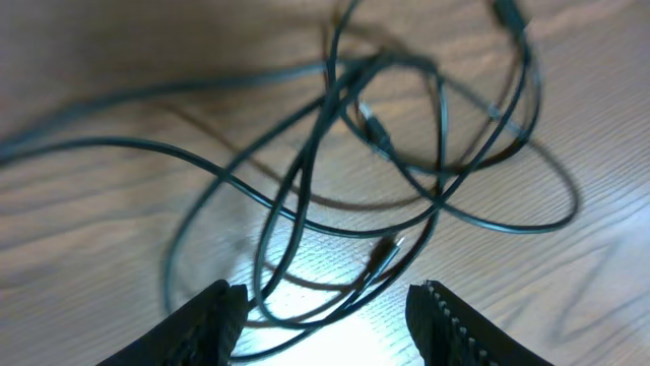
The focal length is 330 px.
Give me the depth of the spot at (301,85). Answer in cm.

20.5 cm.

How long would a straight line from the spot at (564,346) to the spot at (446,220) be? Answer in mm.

167 mm.

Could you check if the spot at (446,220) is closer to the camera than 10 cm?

No.

